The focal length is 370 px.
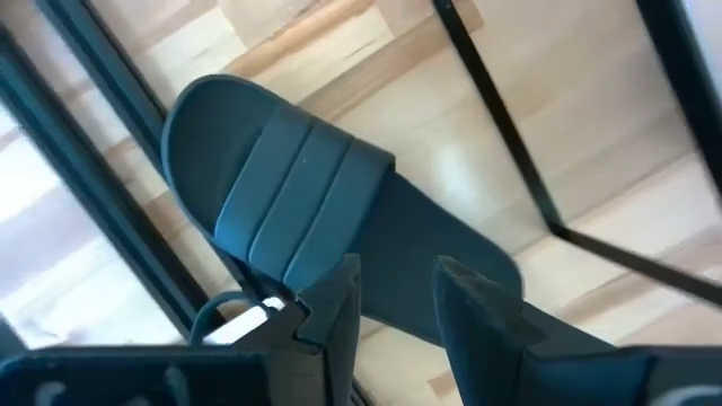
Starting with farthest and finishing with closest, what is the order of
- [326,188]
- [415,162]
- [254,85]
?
[415,162] > [254,85] > [326,188]

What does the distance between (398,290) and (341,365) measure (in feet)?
0.514

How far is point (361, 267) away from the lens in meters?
0.218

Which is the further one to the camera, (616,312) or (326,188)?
(616,312)

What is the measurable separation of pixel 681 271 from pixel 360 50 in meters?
0.266

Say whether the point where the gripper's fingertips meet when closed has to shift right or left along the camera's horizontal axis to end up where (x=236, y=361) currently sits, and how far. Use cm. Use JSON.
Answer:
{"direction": "left", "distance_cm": 2.2}

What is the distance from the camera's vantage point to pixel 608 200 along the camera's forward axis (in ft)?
0.803

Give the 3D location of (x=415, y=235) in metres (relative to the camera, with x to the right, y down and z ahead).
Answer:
(0.031, 0.017, 0.220)

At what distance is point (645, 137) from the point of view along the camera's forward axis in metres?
0.237

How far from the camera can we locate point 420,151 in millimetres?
242

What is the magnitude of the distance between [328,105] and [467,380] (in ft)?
0.641

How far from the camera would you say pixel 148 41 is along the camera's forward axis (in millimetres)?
233

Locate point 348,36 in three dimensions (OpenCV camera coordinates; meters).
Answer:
(-0.010, -0.108, 0.230)

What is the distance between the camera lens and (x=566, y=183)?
0.244m

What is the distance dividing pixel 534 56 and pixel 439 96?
6.4cm

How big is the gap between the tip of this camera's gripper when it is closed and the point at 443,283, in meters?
0.020

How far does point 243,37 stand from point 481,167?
6.92 inches

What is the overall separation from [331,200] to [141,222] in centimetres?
15.0

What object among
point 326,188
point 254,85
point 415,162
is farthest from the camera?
point 415,162

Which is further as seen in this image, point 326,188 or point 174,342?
point 174,342

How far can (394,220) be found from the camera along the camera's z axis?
0.217m

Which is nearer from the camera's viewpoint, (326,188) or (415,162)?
(326,188)

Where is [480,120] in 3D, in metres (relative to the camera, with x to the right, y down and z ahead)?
(0.076, -0.056, 0.238)

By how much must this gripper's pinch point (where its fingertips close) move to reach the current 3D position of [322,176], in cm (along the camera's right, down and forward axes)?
(-3.1, -3.4, 6.9)

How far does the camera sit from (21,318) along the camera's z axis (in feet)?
0.880

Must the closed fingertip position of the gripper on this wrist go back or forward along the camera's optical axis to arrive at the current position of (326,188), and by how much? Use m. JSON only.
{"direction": "forward", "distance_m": 0.068}

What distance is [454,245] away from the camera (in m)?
0.225
